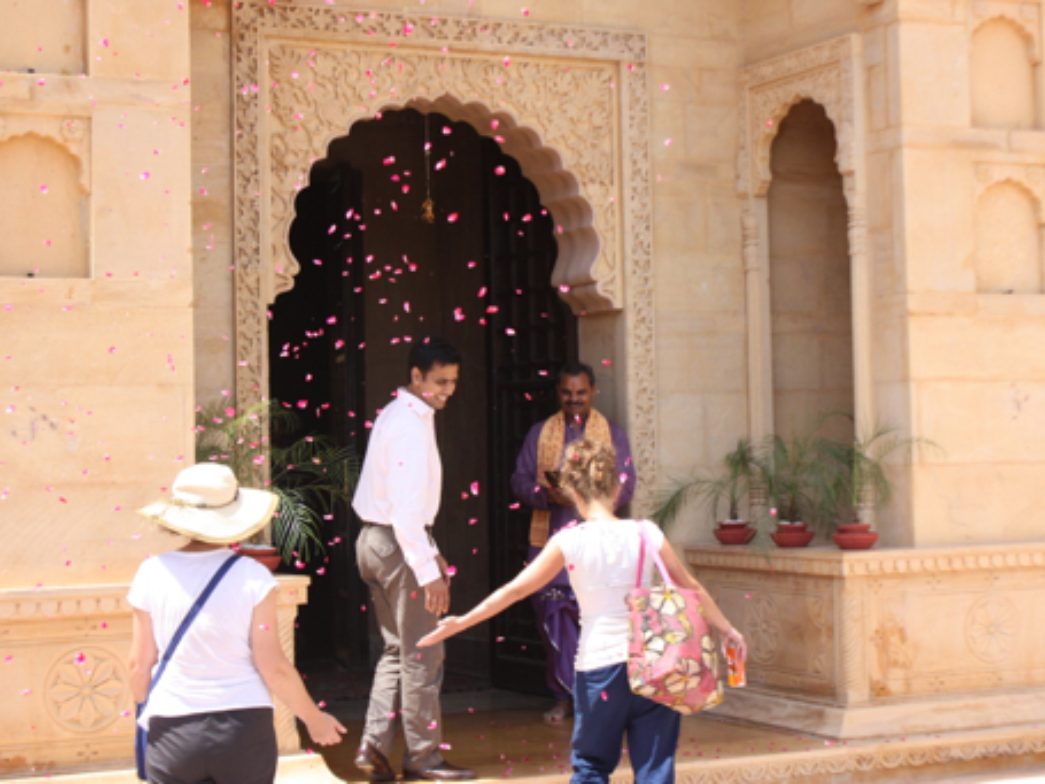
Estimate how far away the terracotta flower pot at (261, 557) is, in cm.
579.1
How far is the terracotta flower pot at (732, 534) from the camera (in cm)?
721.9
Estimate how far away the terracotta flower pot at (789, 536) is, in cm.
687.5
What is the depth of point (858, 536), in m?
6.555
